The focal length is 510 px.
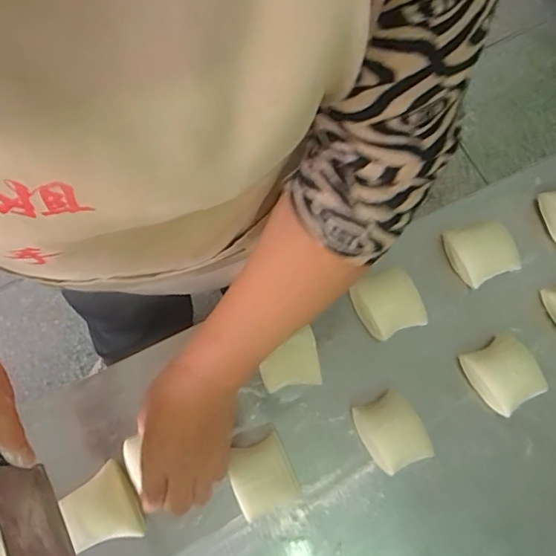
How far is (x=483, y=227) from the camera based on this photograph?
1.814ft

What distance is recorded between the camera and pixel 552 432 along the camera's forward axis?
529 millimetres

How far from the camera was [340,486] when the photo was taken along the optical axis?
1.689 feet

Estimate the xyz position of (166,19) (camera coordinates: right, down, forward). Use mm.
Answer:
(-33, -77, 152)

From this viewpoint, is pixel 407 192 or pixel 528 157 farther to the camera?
pixel 528 157

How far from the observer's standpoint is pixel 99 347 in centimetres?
111.3

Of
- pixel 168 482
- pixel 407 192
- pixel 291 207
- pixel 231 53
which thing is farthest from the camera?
pixel 168 482

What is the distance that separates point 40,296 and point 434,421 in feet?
3.644

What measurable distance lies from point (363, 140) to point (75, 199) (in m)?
0.159

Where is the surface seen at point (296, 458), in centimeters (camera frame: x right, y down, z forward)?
(1.9, 18.4, 52.0)

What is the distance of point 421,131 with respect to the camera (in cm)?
27.5

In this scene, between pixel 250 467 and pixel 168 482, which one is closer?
pixel 168 482

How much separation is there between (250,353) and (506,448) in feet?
1.016

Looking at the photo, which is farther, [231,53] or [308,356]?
[308,356]

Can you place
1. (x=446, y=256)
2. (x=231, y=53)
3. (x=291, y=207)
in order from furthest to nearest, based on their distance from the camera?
(x=446, y=256) → (x=291, y=207) → (x=231, y=53)

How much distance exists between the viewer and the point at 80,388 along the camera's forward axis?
56.1 cm

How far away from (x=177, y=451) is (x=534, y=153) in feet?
4.403

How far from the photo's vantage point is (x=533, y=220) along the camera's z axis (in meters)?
0.589

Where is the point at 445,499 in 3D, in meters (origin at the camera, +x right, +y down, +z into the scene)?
(0.170, 0.225, 0.516)

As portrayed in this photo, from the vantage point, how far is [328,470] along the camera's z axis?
0.518 meters

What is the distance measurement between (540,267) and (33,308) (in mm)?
1178

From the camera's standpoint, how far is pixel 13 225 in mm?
210

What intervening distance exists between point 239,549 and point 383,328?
10.30 inches
